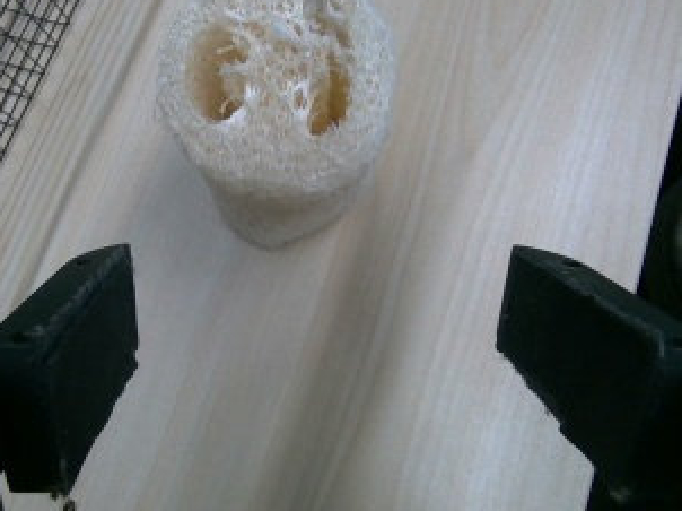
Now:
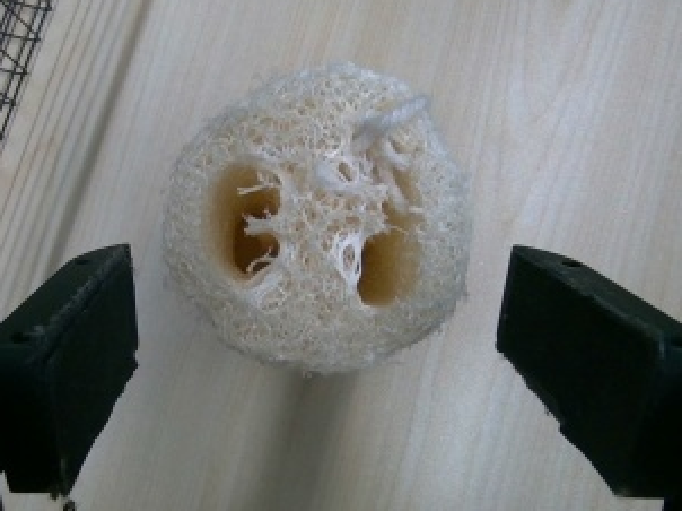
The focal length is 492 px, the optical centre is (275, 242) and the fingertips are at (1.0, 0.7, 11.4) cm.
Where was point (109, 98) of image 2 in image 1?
[135, 44]
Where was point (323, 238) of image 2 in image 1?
[278, 80]
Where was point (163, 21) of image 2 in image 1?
out of view
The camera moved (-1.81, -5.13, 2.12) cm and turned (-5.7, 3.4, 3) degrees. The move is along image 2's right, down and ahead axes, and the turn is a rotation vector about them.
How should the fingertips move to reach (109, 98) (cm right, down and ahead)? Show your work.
In image 1: (135, 44)
Lens distortion: small
Without the rotation = (135, 44) rotated by (5.7, -3.4, -3) degrees = (83, -11)
Disparity in y = -11 − 98 = -109 px
Pixels from centre = -11 − 242 = -253 px
Depth = (focal length × move down − pixels from centre × move ahead) ÷ disparity = (492 × (-5.13) − (-253) × 2.12) ÷ (-109) = (-2523.96 − (-536.36)) ÷ (-109) = -1987.6 ÷ (-109) = 18.2 cm
Right of the camera = (x − centre x) × depth ÷ focal length = (109 − 275) × 18.2 ÷ 492 = -6.1 cm
Down from the camera = (y − centre y) × depth ÷ focal length = (98 − 242) × 18.2 ÷ 492 = -5.3 cm
From the fingertips = (right, down, depth) − fingertips = (-6.1, -5.3, 18.2) − (1.0, 0.7, 11.4) = (-7.1, -6.0, 6.8) cm
Between the fingers? no
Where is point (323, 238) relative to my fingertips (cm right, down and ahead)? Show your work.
In image 1: (278, 80)
Lens distortion: small
Without the rotation = (278, 80) rotated by (5.7, -3.4, -3) degrees = (238, 24)
Disparity in y = 24 − 238 = -214 px
Pixels from centre = 24 − 242 = -218 px
Depth = (focal length × move down − pixels from centre × move ahead) ÷ disparity = (492 × (-5.13) − (-218) × 2.12) ÷ (-214) = (-2523.96 − (-462.16)) ÷ (-214) = -2061.8 ÷ (-214) = 9.6 cm
Right of the camera = (x − centre x) × depth ÷ focal length = (323 − 275) × 9.6 ÷ 492 = 0.9 cm
Down from the camera = (y − centre y) × depth ÷ focal length = (238 − 242) × 9.6 ÷ 492 = -0.1 cm
From the fingertips = (right, down, depth) − fingertips = (0.9, -0.1, 9.6) − (1.0, 0.7, 11.4) = (-0.1, -0.8, -1.8) cm
Between the fingers? maybe
